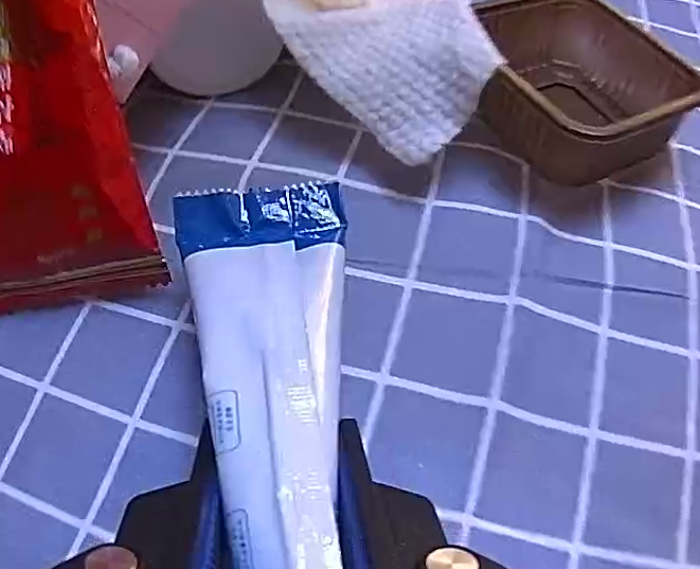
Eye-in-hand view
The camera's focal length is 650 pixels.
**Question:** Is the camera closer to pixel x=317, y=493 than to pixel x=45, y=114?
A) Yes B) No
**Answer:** A

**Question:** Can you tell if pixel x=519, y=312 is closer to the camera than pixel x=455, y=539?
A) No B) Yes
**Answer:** A

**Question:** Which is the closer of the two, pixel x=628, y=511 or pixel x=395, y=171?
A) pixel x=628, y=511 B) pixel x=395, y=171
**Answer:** A

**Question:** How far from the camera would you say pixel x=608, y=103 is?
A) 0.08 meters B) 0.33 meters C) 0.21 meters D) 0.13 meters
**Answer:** C

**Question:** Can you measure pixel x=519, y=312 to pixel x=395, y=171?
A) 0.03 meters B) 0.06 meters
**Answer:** B

